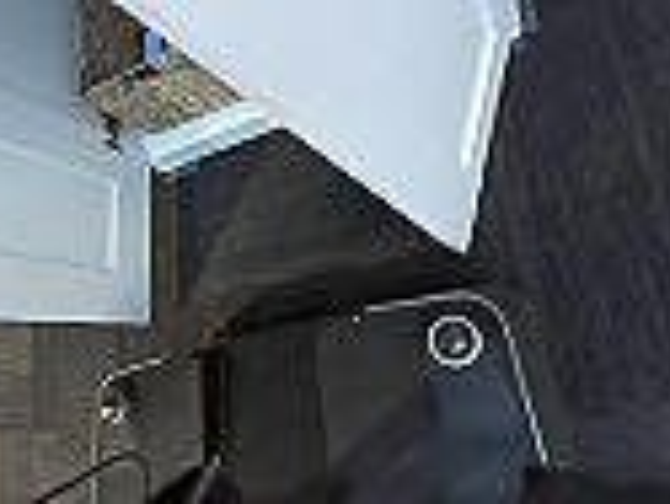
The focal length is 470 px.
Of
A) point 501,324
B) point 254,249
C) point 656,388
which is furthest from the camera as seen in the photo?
point 254,249

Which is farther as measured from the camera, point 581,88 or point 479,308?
point 581,88

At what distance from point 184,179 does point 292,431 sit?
70.3cm

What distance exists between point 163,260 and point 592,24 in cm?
95.4

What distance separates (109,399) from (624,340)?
2.570ft

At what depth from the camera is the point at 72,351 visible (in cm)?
116.4

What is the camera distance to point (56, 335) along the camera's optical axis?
1.200m

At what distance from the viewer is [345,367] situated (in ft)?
1.910

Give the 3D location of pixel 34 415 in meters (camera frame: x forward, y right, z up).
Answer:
(1.191, -0.812, -0.444)

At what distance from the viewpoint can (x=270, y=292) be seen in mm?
958

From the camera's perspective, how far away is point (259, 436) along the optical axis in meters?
0.638

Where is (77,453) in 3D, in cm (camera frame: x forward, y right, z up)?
(110.6, -64.1, -50.2)

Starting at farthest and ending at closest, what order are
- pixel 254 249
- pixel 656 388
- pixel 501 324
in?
pixel 254 249, pixel 656 388, pixel 501 324

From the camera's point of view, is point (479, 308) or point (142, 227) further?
point (142, 227)

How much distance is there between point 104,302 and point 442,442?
2.253 ft

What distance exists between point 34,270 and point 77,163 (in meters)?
0.241

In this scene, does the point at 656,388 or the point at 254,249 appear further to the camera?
the point at 254,249

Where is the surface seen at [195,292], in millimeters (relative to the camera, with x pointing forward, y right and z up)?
(1037, -316, -91)

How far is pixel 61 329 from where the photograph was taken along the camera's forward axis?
1193 mm

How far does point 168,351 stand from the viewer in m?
1.041

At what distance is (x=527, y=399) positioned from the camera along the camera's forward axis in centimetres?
48.8

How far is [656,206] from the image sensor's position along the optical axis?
0.716m

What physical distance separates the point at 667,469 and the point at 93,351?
1.155 metres
